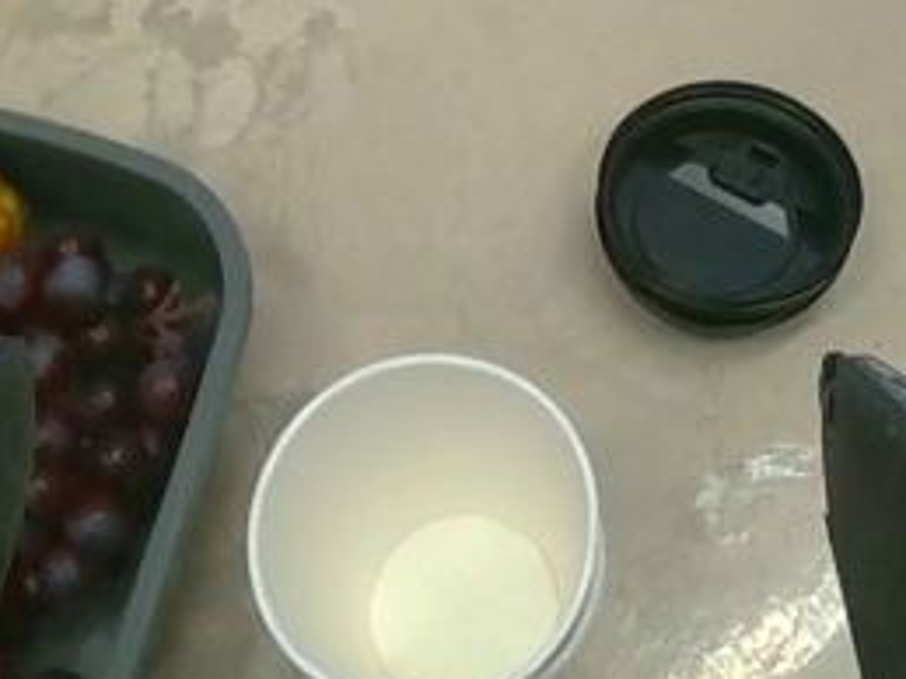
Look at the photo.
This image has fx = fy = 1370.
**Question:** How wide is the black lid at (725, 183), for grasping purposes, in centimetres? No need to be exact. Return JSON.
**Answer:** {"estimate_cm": 9}

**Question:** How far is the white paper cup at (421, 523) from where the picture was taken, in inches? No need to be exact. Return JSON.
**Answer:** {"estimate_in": 18}

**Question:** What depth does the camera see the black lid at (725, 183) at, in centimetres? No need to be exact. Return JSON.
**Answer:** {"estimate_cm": 50}

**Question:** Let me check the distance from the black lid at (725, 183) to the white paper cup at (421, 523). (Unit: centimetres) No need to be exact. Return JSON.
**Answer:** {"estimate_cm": 16}

